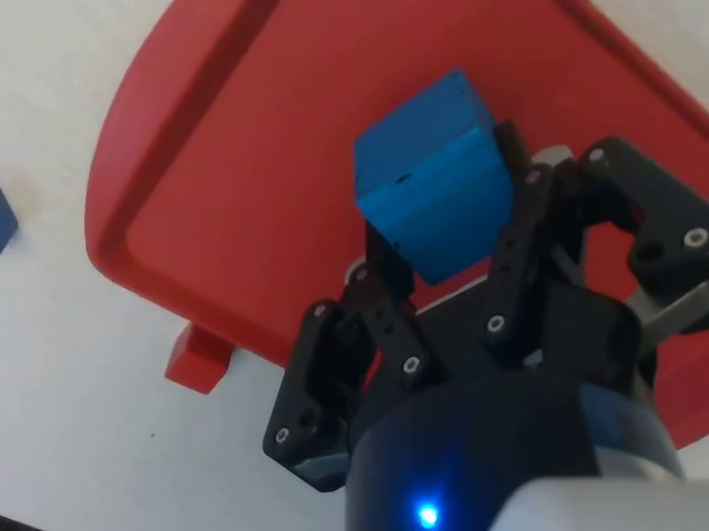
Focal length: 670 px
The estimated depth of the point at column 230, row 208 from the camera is 14 in.
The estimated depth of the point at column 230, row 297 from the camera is 15 in.
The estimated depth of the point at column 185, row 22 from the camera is 10 in.
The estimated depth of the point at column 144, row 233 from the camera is 14 in.
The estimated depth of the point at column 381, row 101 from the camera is 12 in.
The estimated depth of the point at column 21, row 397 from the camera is 18 in.
